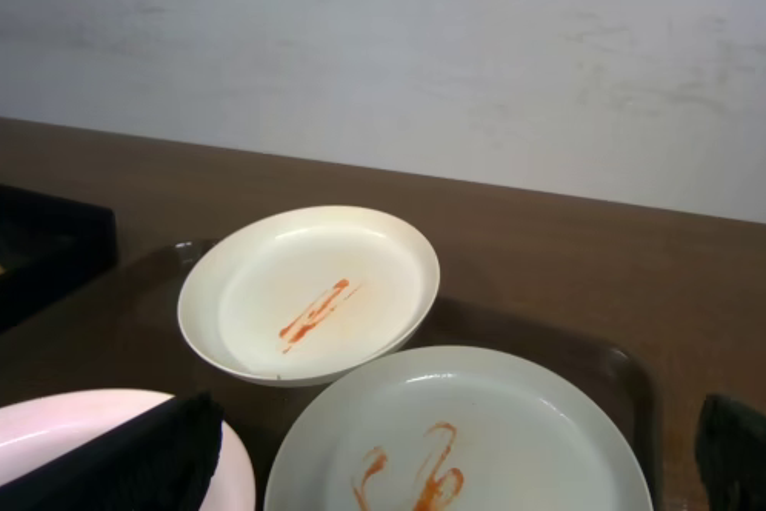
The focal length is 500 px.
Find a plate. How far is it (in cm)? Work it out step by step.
Location: (451, 428)
Edge pixels: (291, 428), (616, 428)
Size in the image = 616 - 291 = 325 px
Physical size ~ 18.1 cm
Distance = focal length * physical size / size in the image = 500 * 18.1 / 325 = 27.8 cm
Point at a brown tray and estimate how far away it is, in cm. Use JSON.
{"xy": [102, 342], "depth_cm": 34.7}
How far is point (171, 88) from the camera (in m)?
0.664
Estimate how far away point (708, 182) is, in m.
0.574
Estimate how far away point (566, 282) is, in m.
0.451
